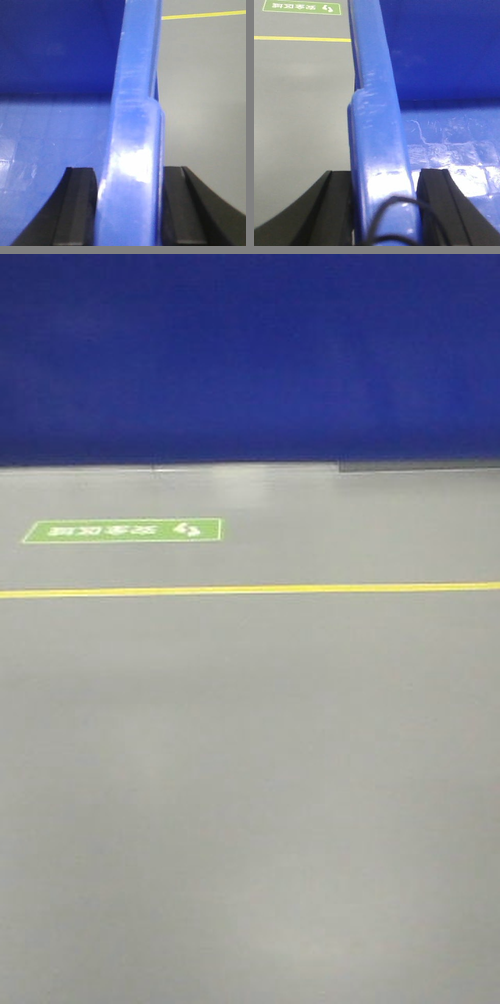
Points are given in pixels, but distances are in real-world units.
distance from the spot at pixel (443, 118) to the spot at pixel (469, 52) is roughly 3.6 inches
The z-distance from the camera to the spot at pixel (378, 58) is 4.3 inches.
The camera is separated from the spot at pixel (469, 52) by 10.4 inches.
From the spot at pixel (437, 211) to the spot at pixel (378, 58) it is 2.5 inches.
